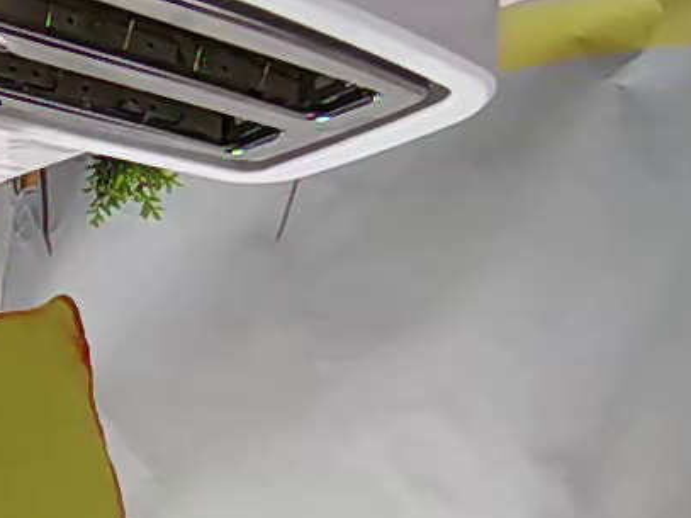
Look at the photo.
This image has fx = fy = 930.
Query: Report the depth value at the spot at 97,129. Report lengths in centimetres.
Result: The spot at 97,129 sits about 34.4 cm away.
Query: Is the spot at 416,126 farther from the camera than the spot at 238,508, or is it the other way around?
Result: It would be the spot at 238,508.
Query: So how far away from us is the spot at 449,170 in this picture in centimetres?
Result: Depth: 92.1 cm.
Query: From this vantage point, how far off is the spot at 236,216 in centimetres?
Result: Depth: 98.8 cm.
Query: What's the distance from my viewpoint to the spot at 202,270 in centimetres?
Result: Roughly 99.0 cm.
Query: How far is the spot at 314,406 from me, looking through this camera in centimetres?
Result: Approximately 90.9 cm.
Query: What's the length of the vector from the spot at 97,129 to the spot at 449,170 in centimetres?
Result: They're about 60.5 cm apart.
